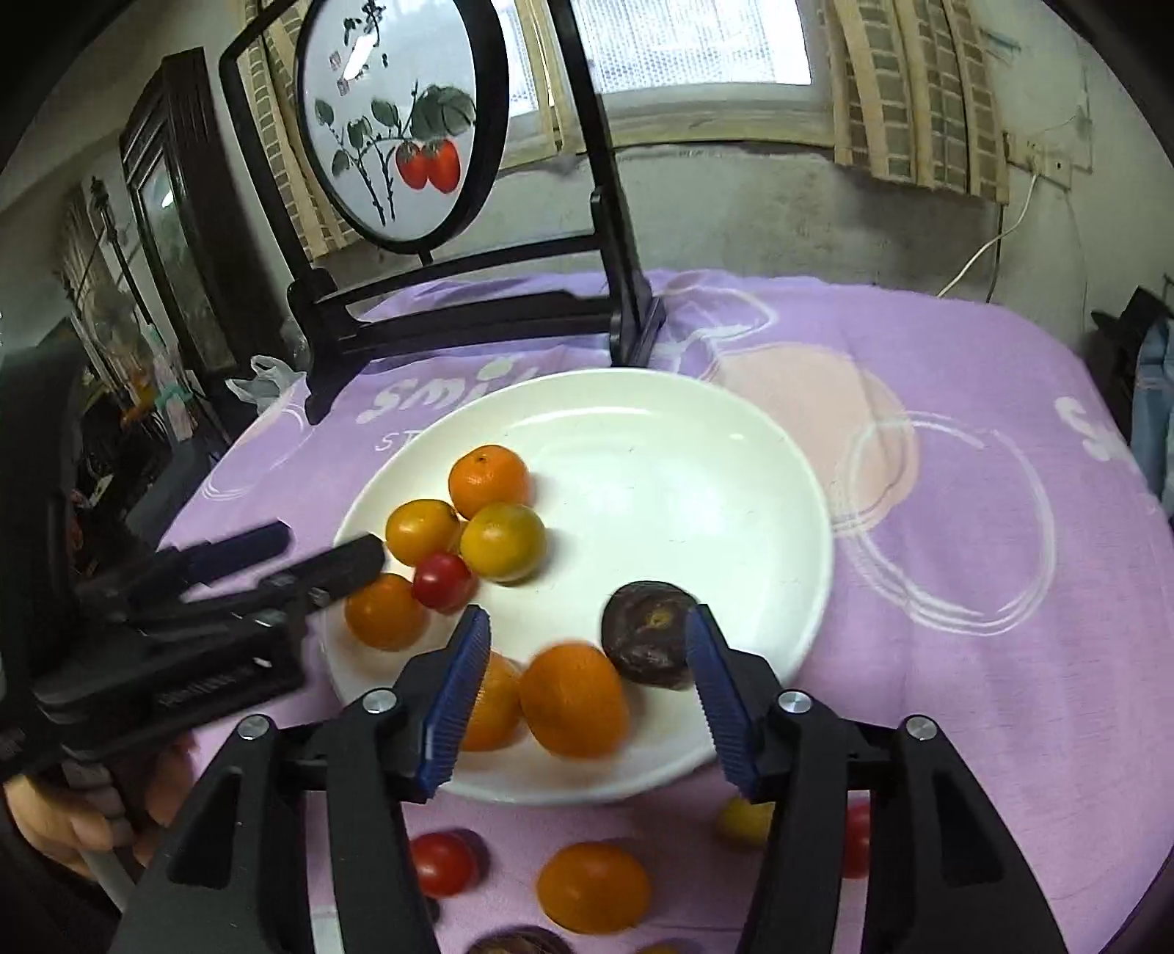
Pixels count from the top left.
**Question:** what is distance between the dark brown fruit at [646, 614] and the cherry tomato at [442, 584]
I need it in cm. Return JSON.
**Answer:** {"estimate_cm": 9.8}

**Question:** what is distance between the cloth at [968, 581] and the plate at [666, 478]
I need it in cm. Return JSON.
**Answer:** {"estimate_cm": 17.4}

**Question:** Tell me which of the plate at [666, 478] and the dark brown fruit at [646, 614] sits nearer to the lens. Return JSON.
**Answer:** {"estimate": "dark brown fruit"}

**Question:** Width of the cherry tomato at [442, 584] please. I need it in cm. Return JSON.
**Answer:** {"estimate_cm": 3.0}

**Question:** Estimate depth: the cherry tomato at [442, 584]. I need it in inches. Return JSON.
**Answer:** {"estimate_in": 8.1}

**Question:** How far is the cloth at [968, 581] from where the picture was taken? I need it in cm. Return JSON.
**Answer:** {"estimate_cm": 15.9}

